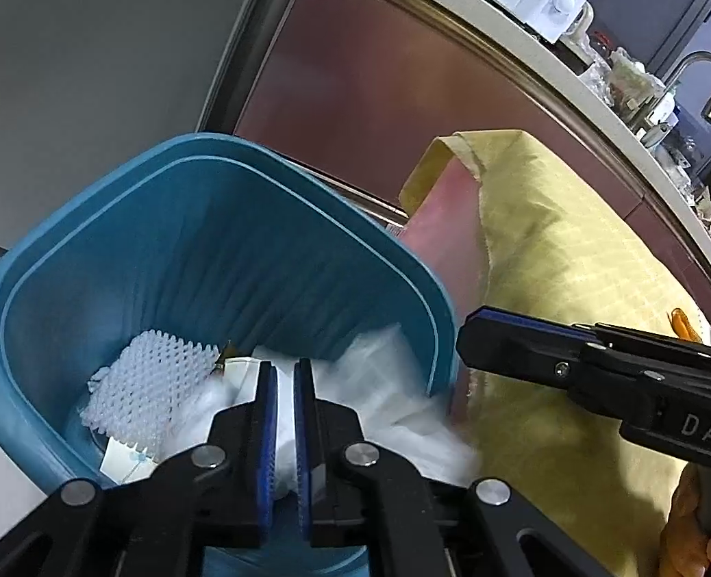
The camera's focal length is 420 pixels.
Prompt: The yellow cloth @ (554, 248) is how far from the camera?
Response: I'd estimate 23.9 cm.

Prompt: How far is the spot at pixel (157, 133) from where the picture was taken?
Response: It's 47.9 cm away.

Prompt: Which is more close to camera, the spot at pixel (387, 324) or the spot at pixel (590, 97)?
Response: The spot at pixel (387, 324) sits closer.

Prompt: Camera-to-spot at pixel (237, 120) range?
Response: About 58.8 cm.

